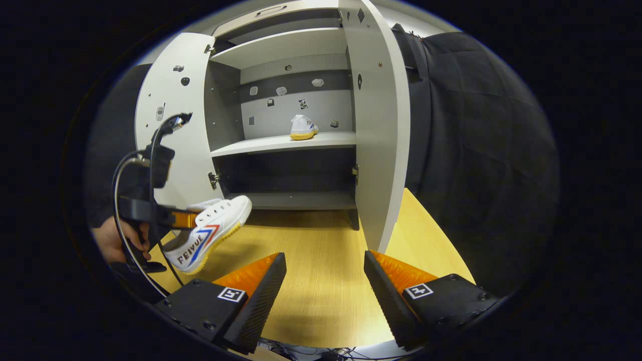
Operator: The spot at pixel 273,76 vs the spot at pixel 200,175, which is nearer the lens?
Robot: spot at pixel 200,175
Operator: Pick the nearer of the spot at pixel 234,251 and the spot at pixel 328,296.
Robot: spot at pixel 328,296
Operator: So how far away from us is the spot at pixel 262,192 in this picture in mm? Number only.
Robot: 563
